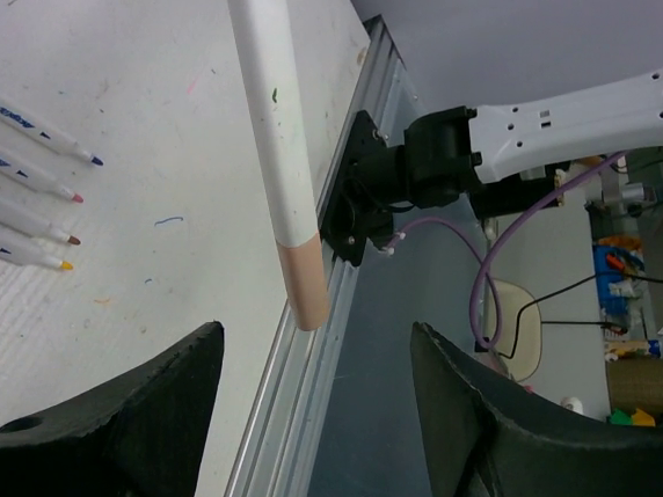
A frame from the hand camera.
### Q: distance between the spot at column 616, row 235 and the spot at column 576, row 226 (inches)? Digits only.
10.1

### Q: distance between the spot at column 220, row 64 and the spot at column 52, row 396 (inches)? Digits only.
10.8

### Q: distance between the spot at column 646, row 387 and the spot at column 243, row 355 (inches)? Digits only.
97.4

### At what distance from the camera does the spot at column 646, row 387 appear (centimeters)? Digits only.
213.3

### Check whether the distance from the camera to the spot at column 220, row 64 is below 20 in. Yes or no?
Yes

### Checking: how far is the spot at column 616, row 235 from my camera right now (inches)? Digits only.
112.6

